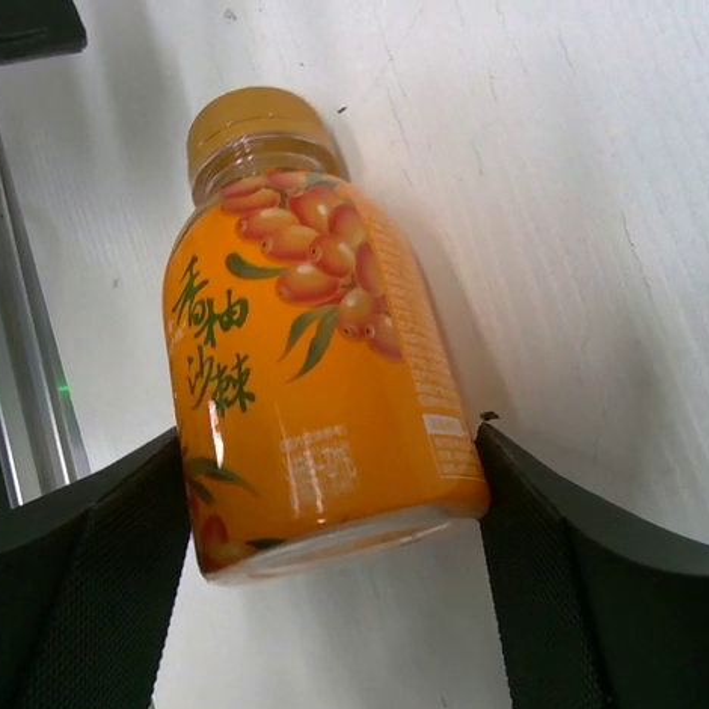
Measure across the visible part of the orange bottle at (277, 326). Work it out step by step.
Physical span ≈ 5.7 cm
Endpoints: (170, 355), (422, 289)
Span in pixels = √((422 − 170)² + (355 − 289)²) = 260 px
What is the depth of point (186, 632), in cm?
22.1
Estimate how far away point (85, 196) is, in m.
0.234
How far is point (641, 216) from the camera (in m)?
0.134
